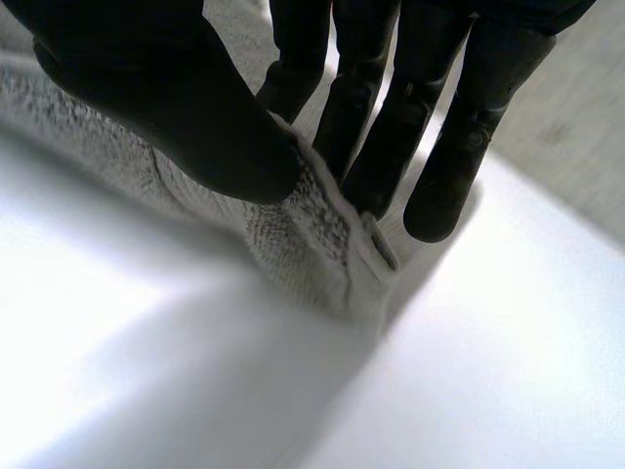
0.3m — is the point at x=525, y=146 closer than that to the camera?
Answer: no
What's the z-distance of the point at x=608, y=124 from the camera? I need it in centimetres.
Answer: 49.0cm from the camera.
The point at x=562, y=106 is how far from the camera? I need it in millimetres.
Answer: Its depth is about 515mm.
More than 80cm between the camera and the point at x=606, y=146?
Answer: no
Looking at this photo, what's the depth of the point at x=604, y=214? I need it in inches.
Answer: It's 20.4in away.
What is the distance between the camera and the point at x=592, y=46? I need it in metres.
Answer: It's roughly 0.481m from the lens.
